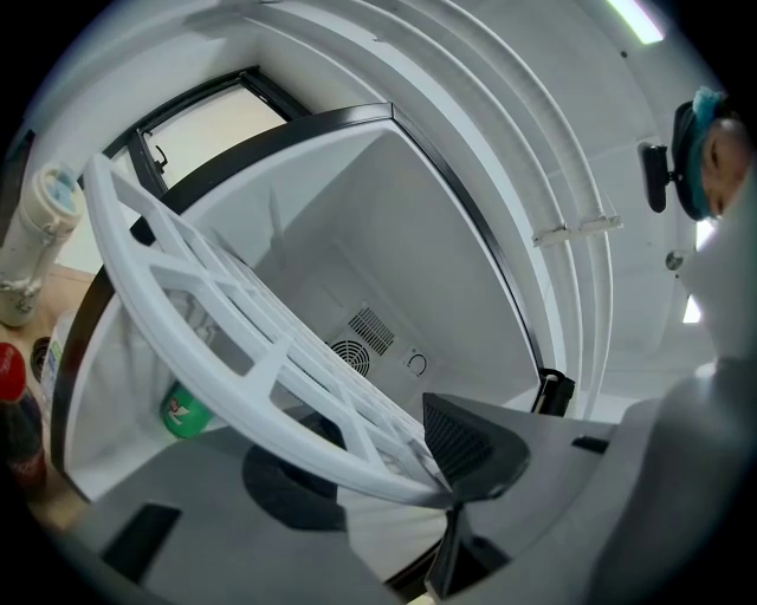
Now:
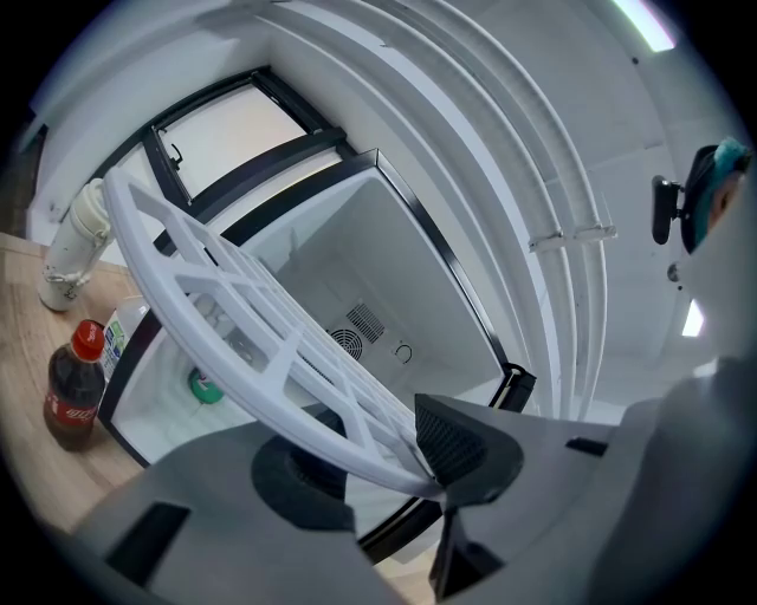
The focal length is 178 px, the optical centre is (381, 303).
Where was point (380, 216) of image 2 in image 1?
[395, 186]
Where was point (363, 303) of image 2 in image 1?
[368, 307]
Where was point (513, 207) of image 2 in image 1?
[515, 201]
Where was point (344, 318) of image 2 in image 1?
[346, 327]
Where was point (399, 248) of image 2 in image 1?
[420, 230]
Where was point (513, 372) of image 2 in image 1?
[548, 378]
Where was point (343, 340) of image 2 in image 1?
[346, 354]
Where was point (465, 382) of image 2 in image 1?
[496, 395]
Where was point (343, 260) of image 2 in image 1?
[342, 256]
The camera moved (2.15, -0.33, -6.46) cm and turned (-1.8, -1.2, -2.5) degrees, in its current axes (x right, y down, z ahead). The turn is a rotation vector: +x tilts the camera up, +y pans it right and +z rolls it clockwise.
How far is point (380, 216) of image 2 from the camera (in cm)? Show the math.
Match in image 1: (395, 186)
Lens distortion: too large to triangulate
Estimated depth ≈ 20.4 cm
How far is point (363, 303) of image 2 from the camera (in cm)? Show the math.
Match in image 1: (368, 307)
Lens distortion: small
Without the rotation = (368, 307) rotated by (1.8, 1.2, 2.5) degrees = (372, 301)
Parallax in x = 372 - 363 = 9 px, too small to triangulate
Estimated depth ≈ 37.7 cm
